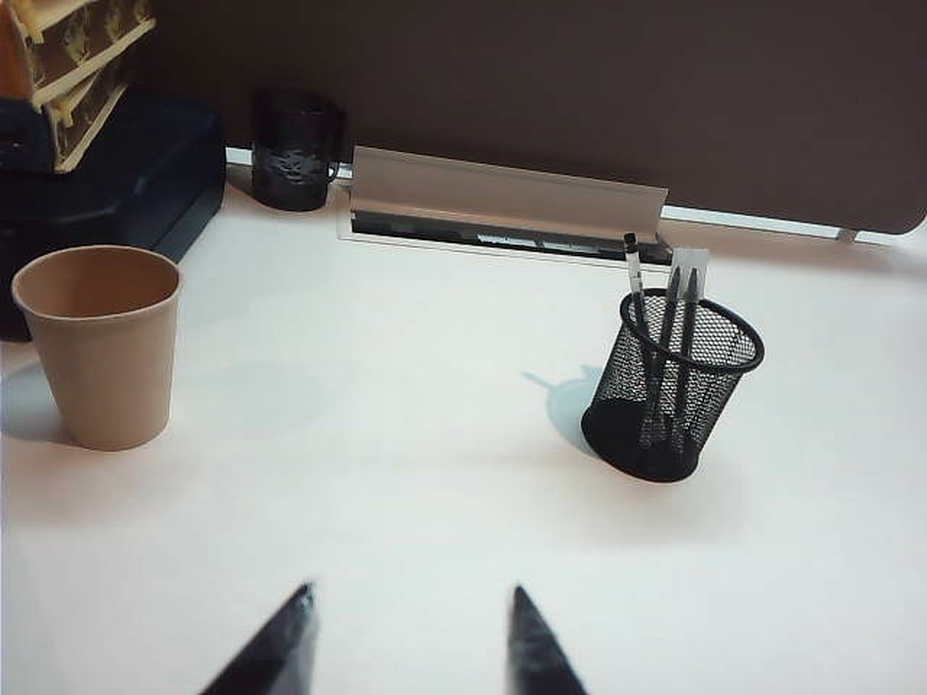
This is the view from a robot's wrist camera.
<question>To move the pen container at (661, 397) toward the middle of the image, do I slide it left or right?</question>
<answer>left</answer>
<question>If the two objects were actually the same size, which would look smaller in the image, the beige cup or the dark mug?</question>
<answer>the dark mug</answer>
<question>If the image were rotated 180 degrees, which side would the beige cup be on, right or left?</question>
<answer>right</answer>
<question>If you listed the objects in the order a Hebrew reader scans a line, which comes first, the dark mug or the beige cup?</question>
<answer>the dark mug</answer>
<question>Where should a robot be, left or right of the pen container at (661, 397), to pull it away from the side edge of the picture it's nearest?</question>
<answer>left</answer>
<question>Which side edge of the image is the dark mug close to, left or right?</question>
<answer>left</answer>
